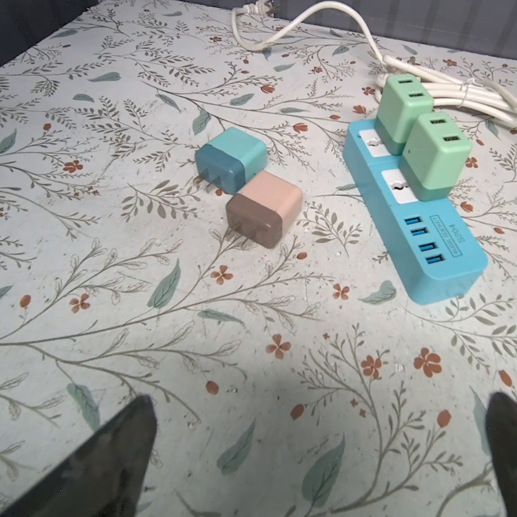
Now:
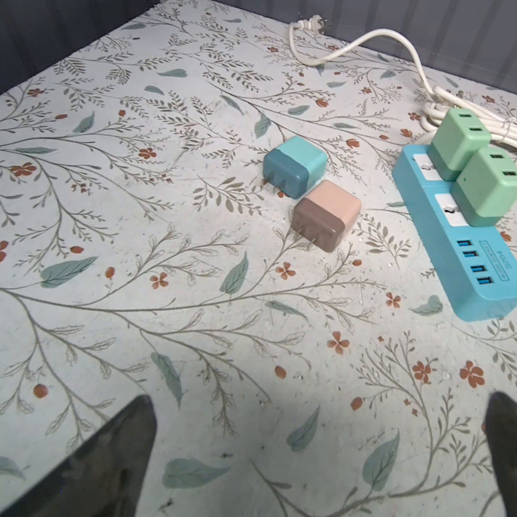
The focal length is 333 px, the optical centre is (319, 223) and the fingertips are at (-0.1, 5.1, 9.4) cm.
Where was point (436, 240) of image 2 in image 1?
[385, 220]
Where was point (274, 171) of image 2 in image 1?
[207, 168]
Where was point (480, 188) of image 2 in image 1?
[423, 159]
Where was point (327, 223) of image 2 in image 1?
[261, 218]
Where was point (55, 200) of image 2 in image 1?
out of view
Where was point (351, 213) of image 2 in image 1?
[290, 203]
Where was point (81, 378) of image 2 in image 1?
out of view
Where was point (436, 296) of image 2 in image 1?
[389, 281]
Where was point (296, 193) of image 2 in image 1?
[234, 189]
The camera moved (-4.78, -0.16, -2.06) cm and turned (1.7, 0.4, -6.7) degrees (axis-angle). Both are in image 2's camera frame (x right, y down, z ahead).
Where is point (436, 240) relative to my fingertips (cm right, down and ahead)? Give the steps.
In image 1: (385, 220)
Lens distortion: small
Without the rotation = (385, 220) rotated by (-1.7, -0.4, 6.7) degrees = (382, 237)
Parallax in x = 382 - 436 = -54 px
Pixels from centre = 382 - 319 = 63 px
Depth = (focal length × move right - pixels from centre × move ahead) / parallax = (333 × (-4.78) - 63 × (-2.06)) / (-54) = (-1591.74 - (-129.78)) / (-54) = -1461.96 / (-54) = 27.1 cm
Right of the camera = (x - centre x) × depth / focal length = (436 - 319) × 27.1 / 333 = 9.5 cm
Down from the camera = (y - centre y) × depth / focal length = (240 - 223) × 27.1 / 333 = 1.4 cm
Offset = (right, down, depth) - fingertips = (9.5, 1.4, 27.1) - (-0.1, 5.1, 9.4) = (9.6, -3.7, 17.7) cm
Would the fingertips close on that exact spot? no
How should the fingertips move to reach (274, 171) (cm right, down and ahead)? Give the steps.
In image 1: (207, 168)
Lens distortion: small
Without the rotation = (207, 168) rotated by (-1.7, -0.4, 6.7) degrees = (212, 165)
Parallax in x = 212 - 274 = -62 px
Pixels from centre = 212 - 319 = -107 px
Depth = (focal length × move right - pixels from centre × move ahead) / parallax = (333 × (-4.78) - (-107) × (-2.06)) / (-62) = (-1591.74 - 220.42) / (-62) = -1812.16 / (-62) = 29.2 cm
Right of the camera ≈ -4.0 cm
Down from the camera ≈ -4.3 cm
Offset = (right, down, depth) - fingertips = (-4.0, -4.3, 29.2) - (-0.1, 5.1, 9.4) = (-3.9, -9.4, 19.8) cm
Would the fingertips close on that exact spot? no
